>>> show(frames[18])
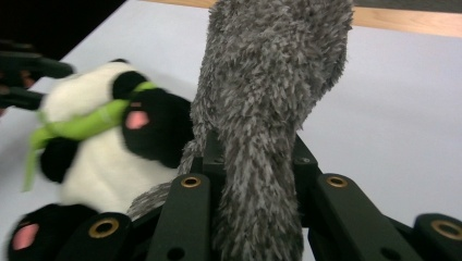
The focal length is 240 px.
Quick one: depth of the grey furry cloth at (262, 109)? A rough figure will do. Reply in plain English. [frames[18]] Roughly 8 centimeters from the viewpoint.
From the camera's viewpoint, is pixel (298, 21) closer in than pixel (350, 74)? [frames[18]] Yes.
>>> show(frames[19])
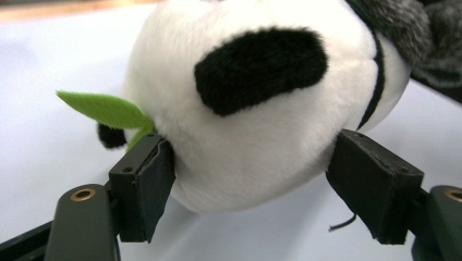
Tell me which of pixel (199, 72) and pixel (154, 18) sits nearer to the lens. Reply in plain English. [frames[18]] Pixel (199, 72) is in front.
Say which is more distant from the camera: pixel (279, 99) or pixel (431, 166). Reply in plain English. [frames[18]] Pixel (431, 166), by depth.
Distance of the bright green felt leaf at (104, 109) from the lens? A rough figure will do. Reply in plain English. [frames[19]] 10 centimeters or so.
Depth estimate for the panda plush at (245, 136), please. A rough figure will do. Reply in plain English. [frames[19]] Somewhere near 10 centimeters.
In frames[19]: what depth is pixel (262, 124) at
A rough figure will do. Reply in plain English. Approximately 10 centimeters.
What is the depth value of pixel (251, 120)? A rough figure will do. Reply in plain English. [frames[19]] Pixel (251, 120) sits about 10 centimeters away.
